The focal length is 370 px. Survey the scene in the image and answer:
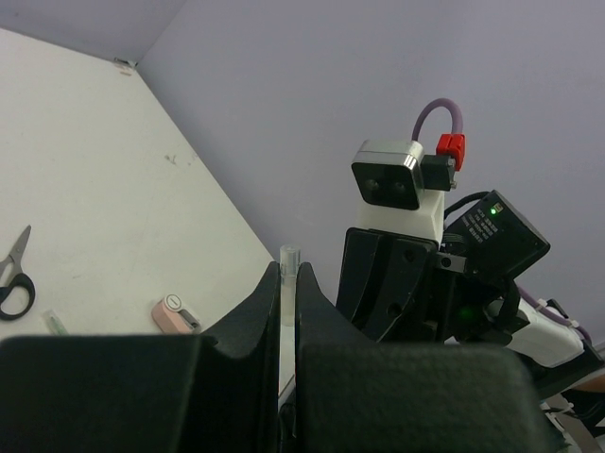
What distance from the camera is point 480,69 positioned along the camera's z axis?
638mm

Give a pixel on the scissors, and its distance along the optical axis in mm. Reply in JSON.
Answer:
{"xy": [15, 277], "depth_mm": 353}

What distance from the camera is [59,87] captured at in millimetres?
577

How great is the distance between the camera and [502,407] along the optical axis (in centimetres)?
3.3

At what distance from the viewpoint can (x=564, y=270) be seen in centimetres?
64.7

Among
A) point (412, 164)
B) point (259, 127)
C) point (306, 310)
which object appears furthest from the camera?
point (259, 127)

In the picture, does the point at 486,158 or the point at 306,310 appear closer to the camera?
the point at 306,310

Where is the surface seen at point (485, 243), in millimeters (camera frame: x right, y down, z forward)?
(134, 11, 279)

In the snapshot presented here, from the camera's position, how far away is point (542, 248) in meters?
0.26

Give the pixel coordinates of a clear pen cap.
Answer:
(287, 258)

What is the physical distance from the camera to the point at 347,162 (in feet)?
2.42

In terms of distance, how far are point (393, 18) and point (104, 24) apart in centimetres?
55.4

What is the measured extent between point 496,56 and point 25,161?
2.386 feet

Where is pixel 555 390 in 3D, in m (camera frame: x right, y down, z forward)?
(0.326, 0.213, 0.482)

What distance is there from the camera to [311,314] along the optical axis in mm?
93

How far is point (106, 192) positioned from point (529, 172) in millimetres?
687

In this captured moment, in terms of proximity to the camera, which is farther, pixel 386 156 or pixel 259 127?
pixel 259 127

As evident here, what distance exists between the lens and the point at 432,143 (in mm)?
682

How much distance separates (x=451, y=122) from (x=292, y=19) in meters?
0.37
